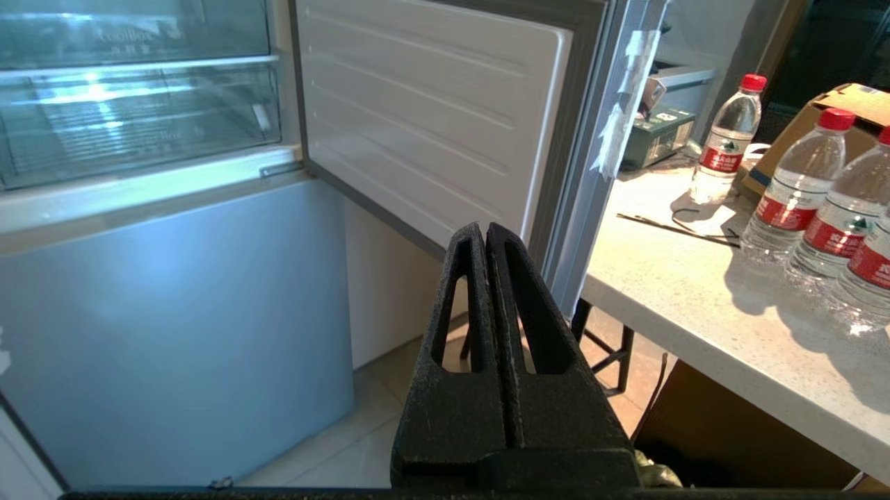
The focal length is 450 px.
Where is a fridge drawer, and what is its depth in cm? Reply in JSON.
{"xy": [91, 122], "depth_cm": 67.7}
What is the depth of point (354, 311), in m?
1.23
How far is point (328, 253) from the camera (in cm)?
98.7
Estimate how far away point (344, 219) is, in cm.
97.5
